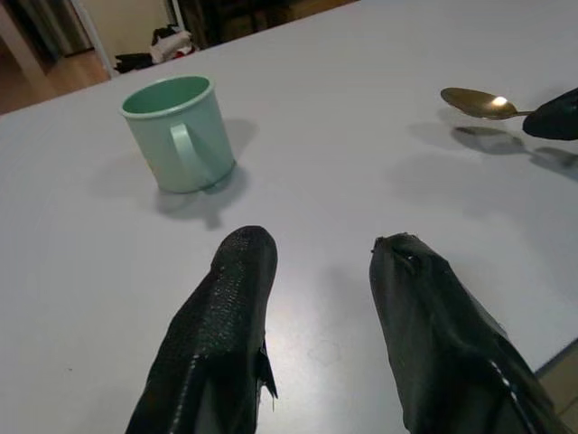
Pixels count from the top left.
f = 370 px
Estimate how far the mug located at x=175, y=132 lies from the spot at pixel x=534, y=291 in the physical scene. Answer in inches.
10.2 in

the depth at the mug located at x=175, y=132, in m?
0.279 m

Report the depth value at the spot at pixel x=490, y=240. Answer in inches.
9.5 in

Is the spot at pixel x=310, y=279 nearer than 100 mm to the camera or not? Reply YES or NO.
NO

